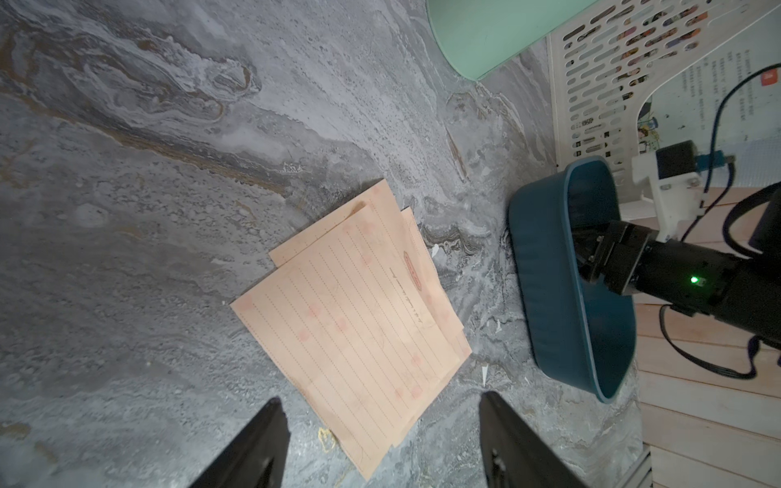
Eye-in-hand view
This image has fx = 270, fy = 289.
**How far should I advance the hand so its fingertips are level with the tan lined sheet at (337, 317), in meters? Number only.**
0.082

**Estimate the left/right move needed to align the gripper with the tan lined sheet at (337, 317). Use meters. Number only. Use signs: + is left.**
+0.031

